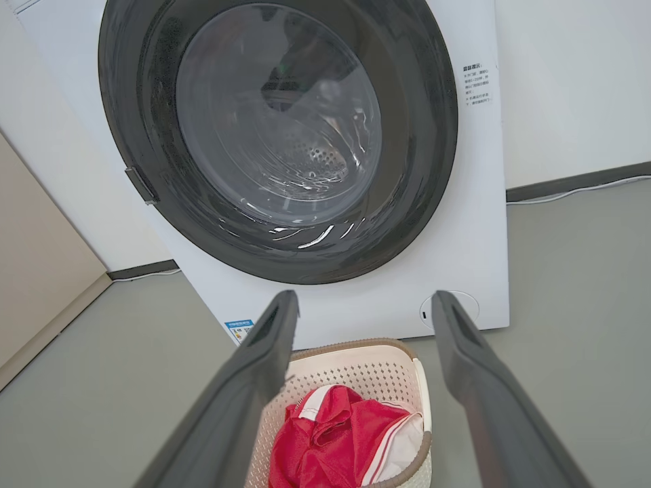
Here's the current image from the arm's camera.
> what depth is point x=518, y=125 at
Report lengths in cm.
82.4 centimeters
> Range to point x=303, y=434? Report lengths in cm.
53.0 centimeters
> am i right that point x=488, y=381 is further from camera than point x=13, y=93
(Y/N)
N
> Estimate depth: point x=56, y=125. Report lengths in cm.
111.2 centimeters
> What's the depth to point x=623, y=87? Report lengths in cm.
72.0 centimeters
